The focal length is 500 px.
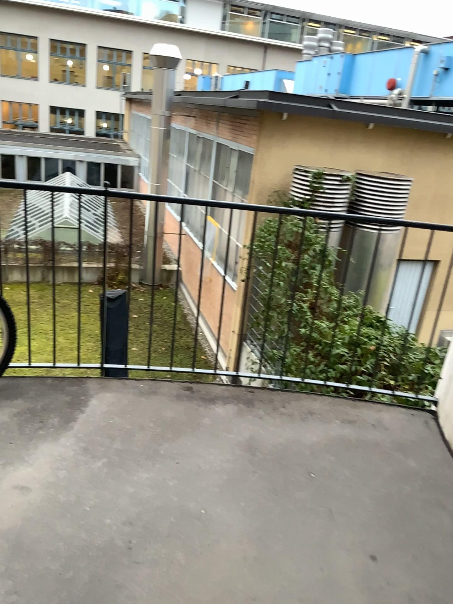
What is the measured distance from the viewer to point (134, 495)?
196cm

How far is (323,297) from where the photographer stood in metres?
2.73

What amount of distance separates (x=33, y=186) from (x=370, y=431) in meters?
2.09

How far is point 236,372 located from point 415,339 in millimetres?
1010

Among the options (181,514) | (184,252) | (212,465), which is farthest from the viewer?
(184,252)

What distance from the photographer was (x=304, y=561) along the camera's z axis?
1763 mm

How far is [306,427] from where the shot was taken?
8.30 ft

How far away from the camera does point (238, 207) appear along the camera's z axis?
2521mm

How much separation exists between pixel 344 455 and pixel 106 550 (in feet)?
3.81

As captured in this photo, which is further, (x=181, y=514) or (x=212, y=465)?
(x=212, y=465)

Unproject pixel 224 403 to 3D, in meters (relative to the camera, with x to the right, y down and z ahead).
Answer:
(-0.01, 0.57, 2.66)

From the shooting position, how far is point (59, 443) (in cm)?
219

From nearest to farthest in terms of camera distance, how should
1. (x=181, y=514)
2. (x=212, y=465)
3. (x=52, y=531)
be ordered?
(x=52, y=531) < (x=181, y=514) < (x=212, y=465)

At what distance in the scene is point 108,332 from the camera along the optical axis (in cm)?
271

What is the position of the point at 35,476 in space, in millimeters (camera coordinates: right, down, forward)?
(-753, 717, 1984)

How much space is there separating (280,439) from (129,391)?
2.73ft

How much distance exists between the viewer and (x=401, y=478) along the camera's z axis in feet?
7.32

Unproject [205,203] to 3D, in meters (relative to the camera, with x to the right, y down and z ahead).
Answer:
(-0.10, -0.48, 2.58)

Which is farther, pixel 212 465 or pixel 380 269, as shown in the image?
pixel 380 269

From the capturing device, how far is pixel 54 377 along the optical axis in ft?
8.82

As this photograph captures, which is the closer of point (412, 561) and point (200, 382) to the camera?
point (412, 561)

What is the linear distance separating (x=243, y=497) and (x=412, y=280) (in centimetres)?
143

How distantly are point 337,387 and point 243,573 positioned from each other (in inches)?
53.2
